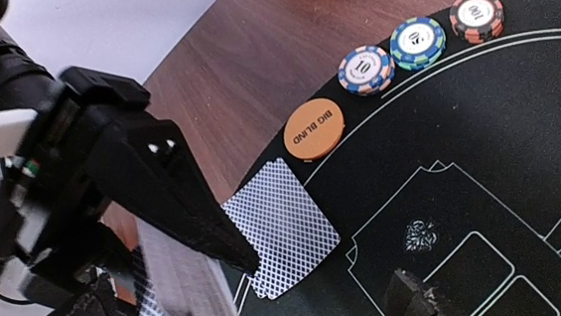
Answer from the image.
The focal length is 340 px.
How wide does the orange disc measure?
A: 2.9 centimeters
B: 4.8 centimeters
B
please estimate depth for the orange disc
A: 23.9 centimeters
B: 41.3 centimeters
A
